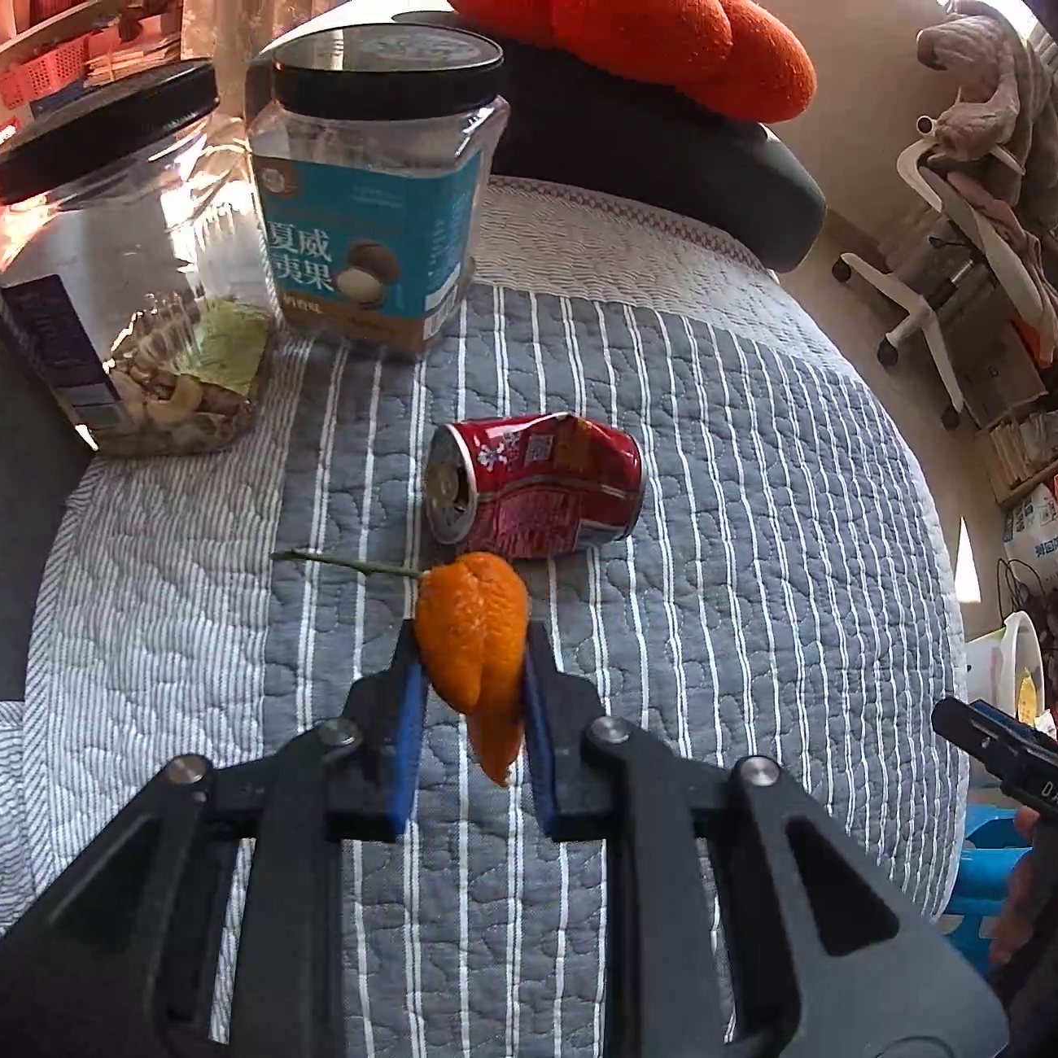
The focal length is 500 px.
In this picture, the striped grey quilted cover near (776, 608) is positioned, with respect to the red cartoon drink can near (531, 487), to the right.
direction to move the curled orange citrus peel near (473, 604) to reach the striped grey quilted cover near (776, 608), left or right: right
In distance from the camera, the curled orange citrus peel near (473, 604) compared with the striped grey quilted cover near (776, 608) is closer.
